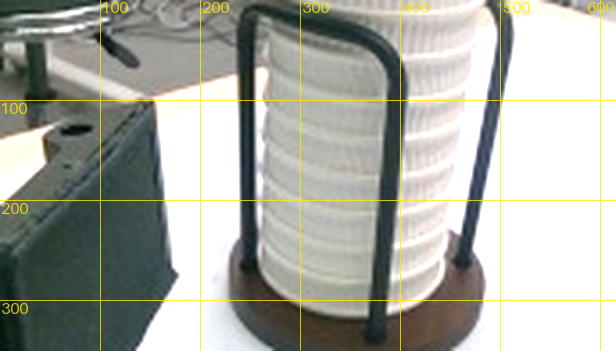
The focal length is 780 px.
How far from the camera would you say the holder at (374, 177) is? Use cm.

26.7

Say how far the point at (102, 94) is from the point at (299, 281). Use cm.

166.2

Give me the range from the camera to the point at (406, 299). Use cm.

29.9

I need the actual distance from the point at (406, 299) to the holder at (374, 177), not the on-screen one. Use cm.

5.9

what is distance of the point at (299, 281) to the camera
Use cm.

29.6

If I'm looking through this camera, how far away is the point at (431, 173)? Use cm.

27.5

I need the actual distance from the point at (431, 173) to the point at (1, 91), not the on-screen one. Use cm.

195.5

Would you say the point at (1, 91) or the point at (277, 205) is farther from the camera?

point at (1, 91)

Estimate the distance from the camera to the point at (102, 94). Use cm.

187.2

